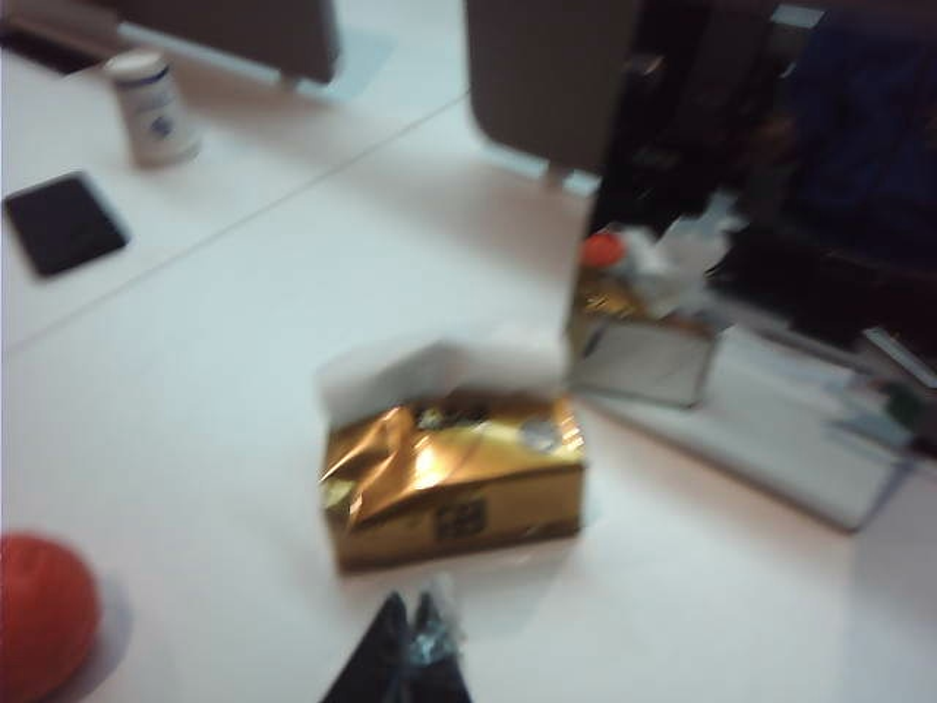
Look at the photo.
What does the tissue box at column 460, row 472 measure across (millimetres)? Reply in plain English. Roughly 81 millimetres.
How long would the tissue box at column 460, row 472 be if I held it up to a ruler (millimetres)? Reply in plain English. I'd guess 129 millimetres.
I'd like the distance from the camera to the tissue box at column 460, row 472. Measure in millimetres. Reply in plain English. The tissue box at column 460, row 472 sits about 324 millimetres away.
